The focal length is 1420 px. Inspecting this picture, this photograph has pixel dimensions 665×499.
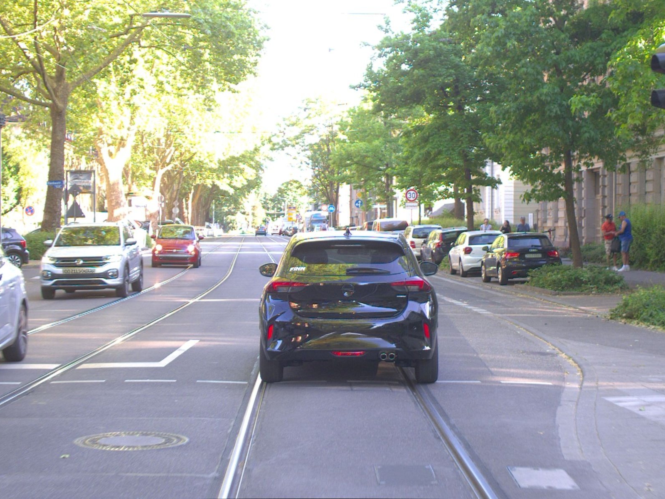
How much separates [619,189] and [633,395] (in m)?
41.5

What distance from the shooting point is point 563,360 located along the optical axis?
1628 cm

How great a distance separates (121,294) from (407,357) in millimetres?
15798

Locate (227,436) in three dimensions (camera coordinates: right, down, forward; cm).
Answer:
(-75, 132, 1016)

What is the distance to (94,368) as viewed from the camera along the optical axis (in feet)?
47.6

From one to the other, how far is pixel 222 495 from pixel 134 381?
5.27m

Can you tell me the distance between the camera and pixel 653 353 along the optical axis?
665 inches

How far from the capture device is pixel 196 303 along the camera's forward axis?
2562 centimetres

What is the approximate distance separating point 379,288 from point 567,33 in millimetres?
21966

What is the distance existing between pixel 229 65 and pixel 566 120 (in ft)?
102

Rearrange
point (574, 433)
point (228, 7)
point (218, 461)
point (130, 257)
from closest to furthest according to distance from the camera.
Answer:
point (218, 461) → point (574, 433) → point (130, 257) → point (228, 7)

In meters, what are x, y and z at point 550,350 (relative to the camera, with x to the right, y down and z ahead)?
(2.68, 1.24, 17.56)

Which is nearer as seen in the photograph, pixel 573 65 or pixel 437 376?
pixel 437 376

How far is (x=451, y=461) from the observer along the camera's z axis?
9.20m

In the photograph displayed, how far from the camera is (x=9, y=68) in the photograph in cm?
5932

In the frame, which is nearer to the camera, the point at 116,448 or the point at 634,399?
the point at 116,448

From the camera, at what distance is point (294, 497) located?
7.92 m

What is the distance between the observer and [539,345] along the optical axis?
59.4 feet

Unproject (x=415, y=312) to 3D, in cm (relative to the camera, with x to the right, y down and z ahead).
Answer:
(74, 56, 1264)

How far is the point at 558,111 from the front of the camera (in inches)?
1295

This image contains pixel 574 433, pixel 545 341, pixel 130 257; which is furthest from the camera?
pixel 130 257

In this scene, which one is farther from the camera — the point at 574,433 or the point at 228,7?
the point at 228,7

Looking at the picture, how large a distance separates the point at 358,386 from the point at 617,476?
14.9 ft
